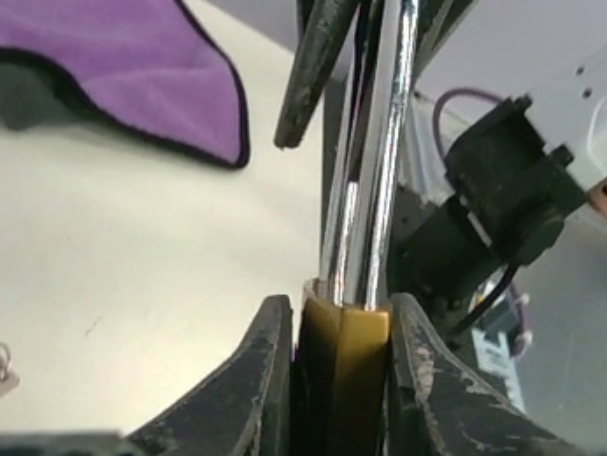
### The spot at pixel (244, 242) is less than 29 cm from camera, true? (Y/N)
N

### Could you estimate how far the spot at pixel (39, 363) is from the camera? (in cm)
31.3 cm

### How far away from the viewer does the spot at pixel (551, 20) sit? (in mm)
703 mm

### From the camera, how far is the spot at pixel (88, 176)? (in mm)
404 mm

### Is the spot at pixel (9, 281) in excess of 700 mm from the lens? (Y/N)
N

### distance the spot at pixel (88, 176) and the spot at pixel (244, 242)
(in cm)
10.3 cm

